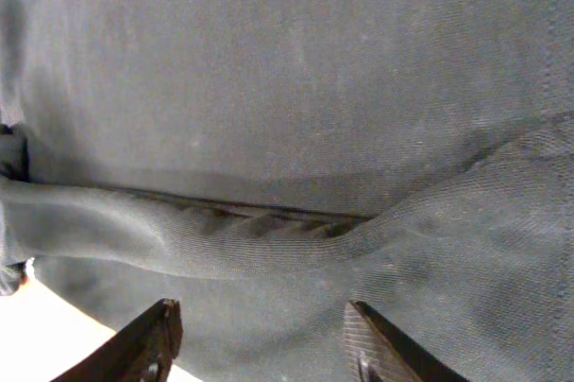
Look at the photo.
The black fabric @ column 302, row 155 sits 7.2 cm from the gripper's fingertips.
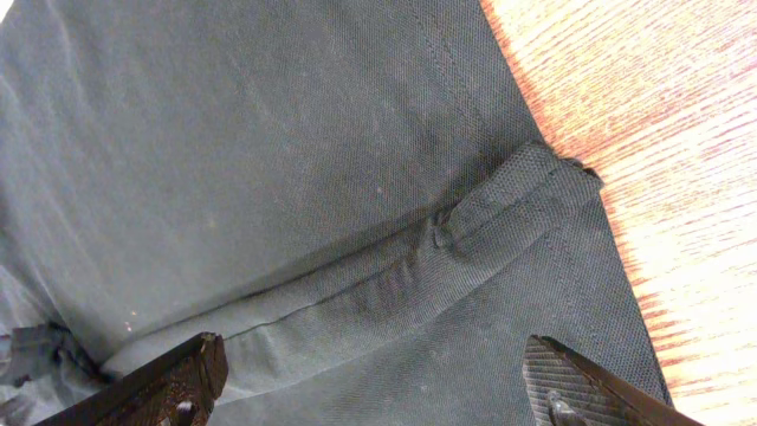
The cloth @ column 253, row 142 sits 12.1 cm from the gripper's fingertips.
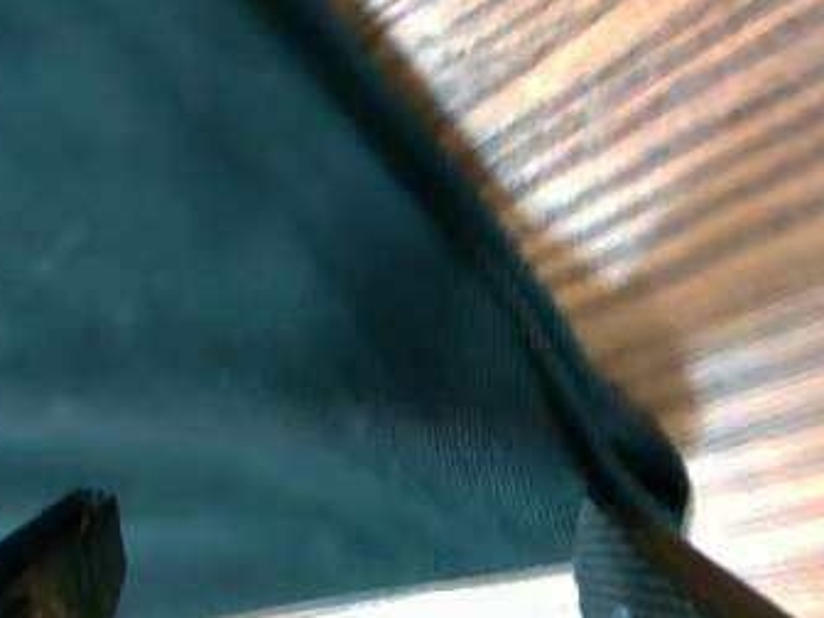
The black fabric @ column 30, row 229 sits 6.5 cm from the gripper's fingertips.
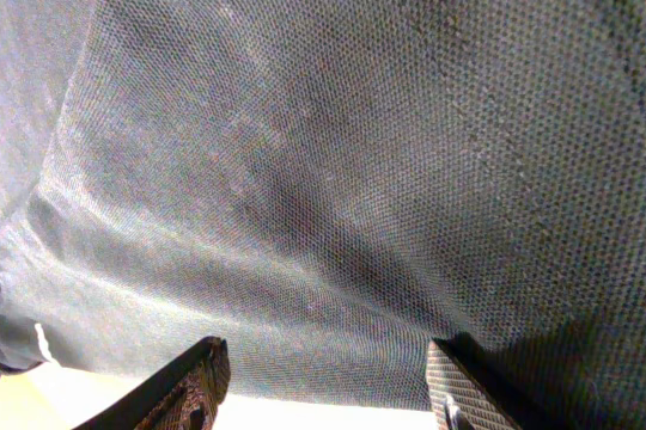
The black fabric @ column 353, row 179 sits 4.4 cm from the gripper's fingertips.
